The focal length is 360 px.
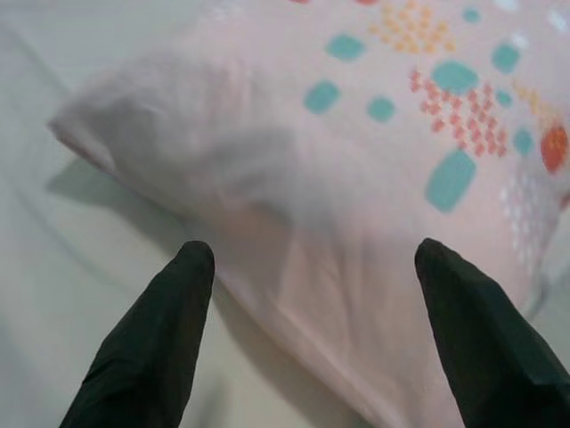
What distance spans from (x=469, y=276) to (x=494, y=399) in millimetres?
27

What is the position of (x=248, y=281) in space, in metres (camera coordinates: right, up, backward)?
(-0.027, -0.046, -0.245)

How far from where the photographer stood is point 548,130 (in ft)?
0.760

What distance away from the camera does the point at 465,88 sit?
0.224m

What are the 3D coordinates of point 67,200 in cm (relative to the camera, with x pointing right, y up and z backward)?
(-21.2, 1.2, -34.6)

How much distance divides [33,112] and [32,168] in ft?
0.252

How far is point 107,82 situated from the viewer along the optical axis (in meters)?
0.255

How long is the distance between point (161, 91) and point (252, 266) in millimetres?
130

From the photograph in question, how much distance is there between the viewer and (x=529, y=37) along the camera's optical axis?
24.8 cm

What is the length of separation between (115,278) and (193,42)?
20.2 cm

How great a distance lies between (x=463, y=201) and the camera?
202mm

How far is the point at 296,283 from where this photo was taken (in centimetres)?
21.9

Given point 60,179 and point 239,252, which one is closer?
point 239,252

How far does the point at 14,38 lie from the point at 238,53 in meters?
0.390

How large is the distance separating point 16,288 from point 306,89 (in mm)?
291

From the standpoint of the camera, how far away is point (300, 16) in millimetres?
251

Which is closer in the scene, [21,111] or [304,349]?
[304,349]

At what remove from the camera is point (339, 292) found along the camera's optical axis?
20.7 cm

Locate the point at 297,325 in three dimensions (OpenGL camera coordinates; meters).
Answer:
(0.006, -0.071, -0.228)

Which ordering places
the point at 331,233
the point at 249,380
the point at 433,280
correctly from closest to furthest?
the point at 433,280
the point at 331,233
the point at 249,380

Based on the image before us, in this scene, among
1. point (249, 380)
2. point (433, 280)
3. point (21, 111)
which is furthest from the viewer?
point (21, 111)

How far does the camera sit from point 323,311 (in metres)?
0.216
